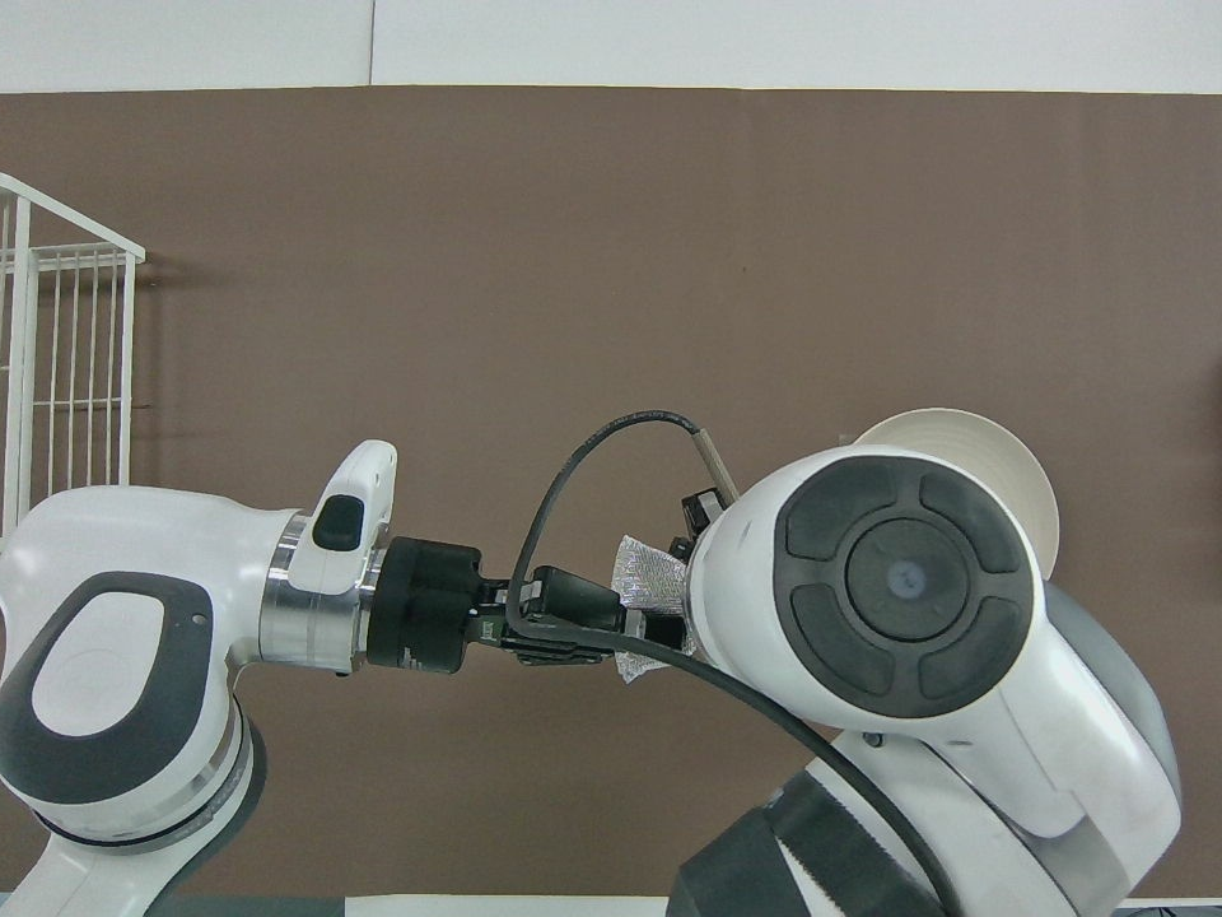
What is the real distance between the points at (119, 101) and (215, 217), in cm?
17.3
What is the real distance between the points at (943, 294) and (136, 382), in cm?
80.3
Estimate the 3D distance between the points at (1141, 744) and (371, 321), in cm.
81.3
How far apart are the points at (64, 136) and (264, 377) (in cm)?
34.3
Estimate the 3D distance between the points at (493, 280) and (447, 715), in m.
0.429
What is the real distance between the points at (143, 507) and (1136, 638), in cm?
80.9
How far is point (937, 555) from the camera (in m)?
0.226
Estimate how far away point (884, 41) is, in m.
0.912
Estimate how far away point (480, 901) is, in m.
0.812
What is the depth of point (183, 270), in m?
0.883
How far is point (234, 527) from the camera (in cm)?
46.8
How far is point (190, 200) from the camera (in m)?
0.886
